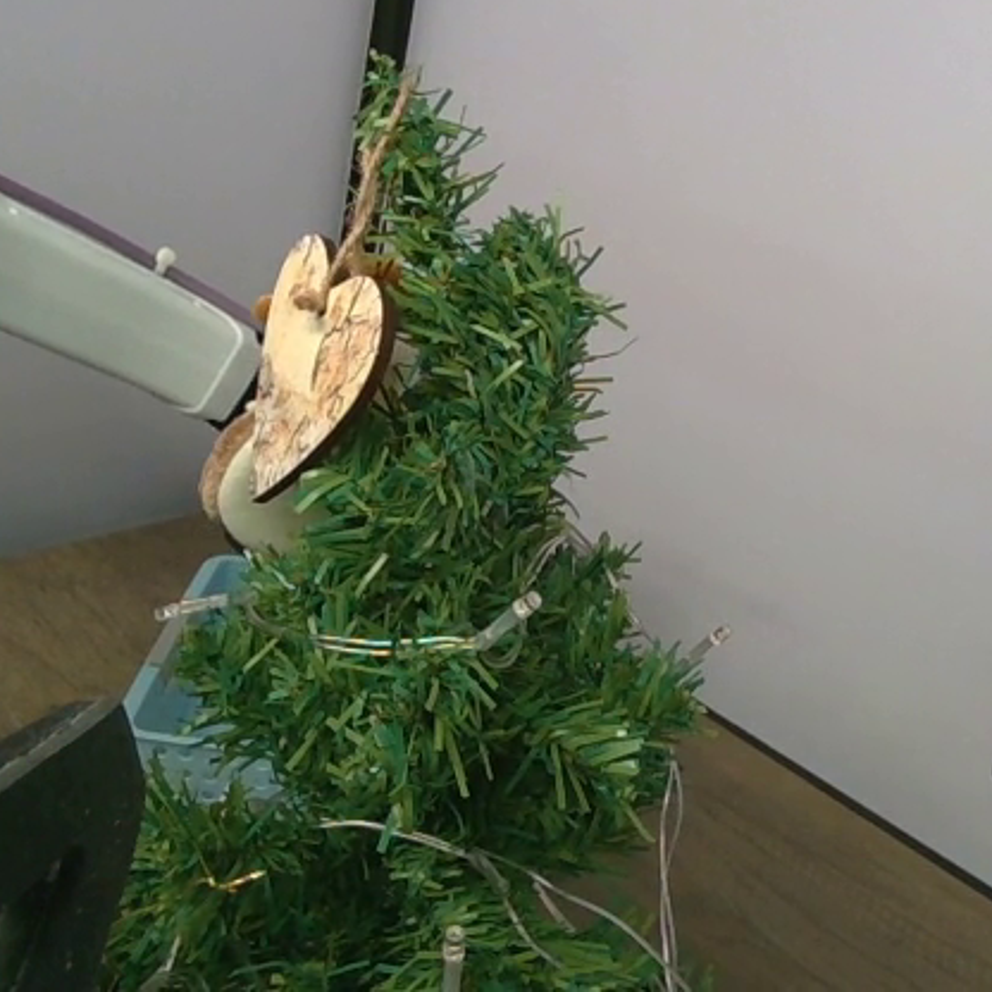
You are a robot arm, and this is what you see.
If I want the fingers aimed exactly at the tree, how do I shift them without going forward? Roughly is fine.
Left 3cm, then down 10cm.
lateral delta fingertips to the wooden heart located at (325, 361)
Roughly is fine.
Left 7cm.
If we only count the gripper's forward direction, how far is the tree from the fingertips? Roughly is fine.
10cm.
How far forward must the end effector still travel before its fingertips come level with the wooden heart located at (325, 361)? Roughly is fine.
17cm.
